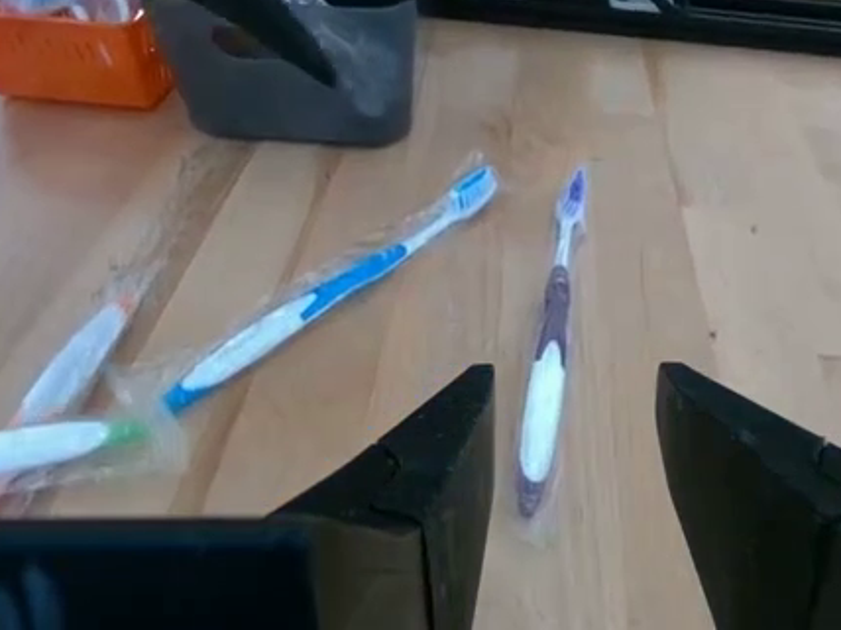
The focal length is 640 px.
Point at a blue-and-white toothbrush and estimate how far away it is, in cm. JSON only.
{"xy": [472, 191], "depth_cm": 31.8}
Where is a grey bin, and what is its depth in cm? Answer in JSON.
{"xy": [254, 99], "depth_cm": 33.2}
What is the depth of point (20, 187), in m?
0.31
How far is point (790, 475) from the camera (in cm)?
6.6
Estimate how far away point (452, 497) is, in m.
0.07
